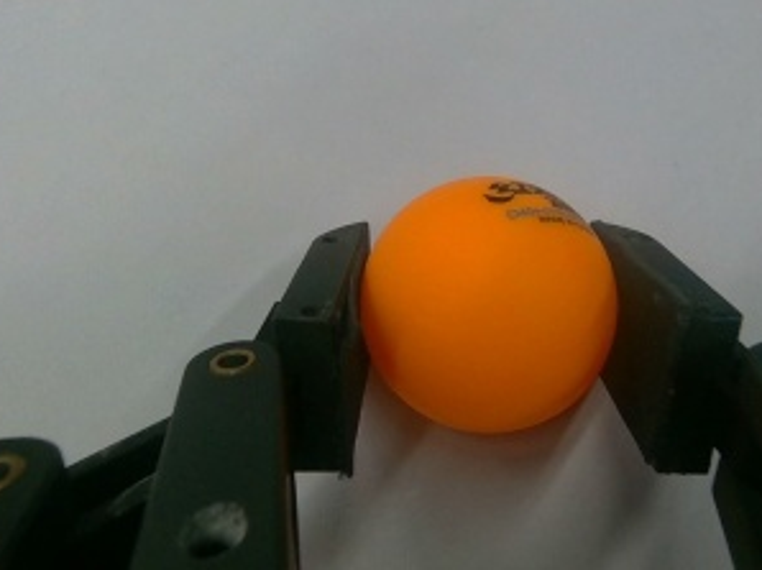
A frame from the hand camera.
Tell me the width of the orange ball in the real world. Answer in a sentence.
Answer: The orange ball measures 3.7 cm across.
